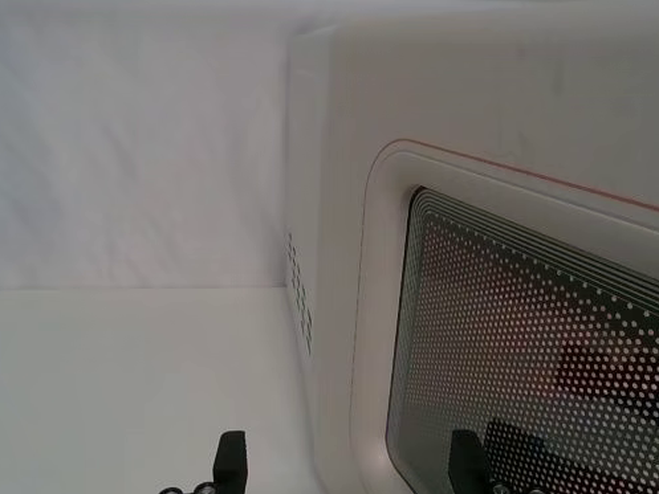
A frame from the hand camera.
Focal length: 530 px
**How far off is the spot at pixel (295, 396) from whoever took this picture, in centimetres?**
~40 centimetres.

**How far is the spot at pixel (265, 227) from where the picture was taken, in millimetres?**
~562 millimetres.

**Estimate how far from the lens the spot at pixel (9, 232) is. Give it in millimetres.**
~529 millimetres.

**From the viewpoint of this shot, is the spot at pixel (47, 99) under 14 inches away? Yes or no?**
No.

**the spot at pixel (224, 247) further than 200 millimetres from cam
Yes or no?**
Yes.

